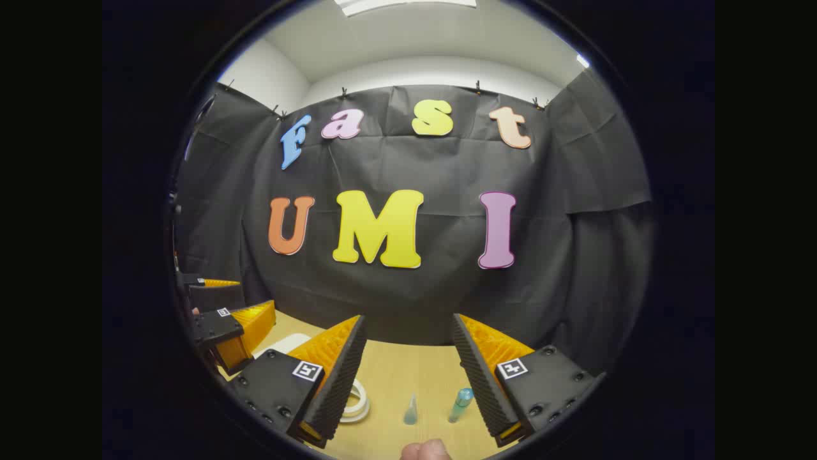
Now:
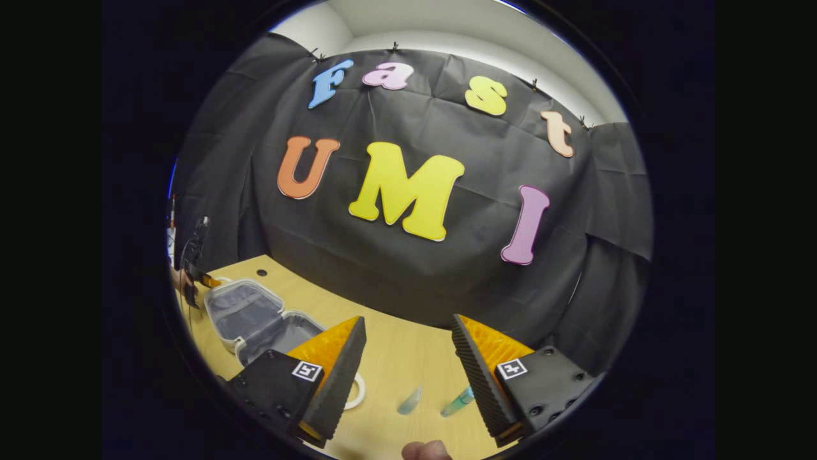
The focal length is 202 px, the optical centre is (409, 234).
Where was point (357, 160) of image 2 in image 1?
[331, 211]
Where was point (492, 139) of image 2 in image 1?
[445, 159]
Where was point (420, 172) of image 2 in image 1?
[385, 210]
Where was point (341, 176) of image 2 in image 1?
[321, 228]
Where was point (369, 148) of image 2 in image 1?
[338, 199]
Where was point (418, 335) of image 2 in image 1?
[423, 357]
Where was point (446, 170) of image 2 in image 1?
[407, 202]
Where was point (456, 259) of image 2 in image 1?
[436, 280]
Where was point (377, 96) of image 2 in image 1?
[336, 148]
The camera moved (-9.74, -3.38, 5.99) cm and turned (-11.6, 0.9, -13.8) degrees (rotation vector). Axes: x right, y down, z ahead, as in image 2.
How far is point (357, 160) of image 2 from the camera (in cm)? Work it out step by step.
In image 1: (331, 211)
Lens distortion: too large to triangulate
Depth: about 73.2 cm
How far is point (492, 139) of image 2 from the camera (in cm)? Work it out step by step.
In image 1: (445, 159)
Lens distortion: too large to triangulate
Depth: about 65.0 cm
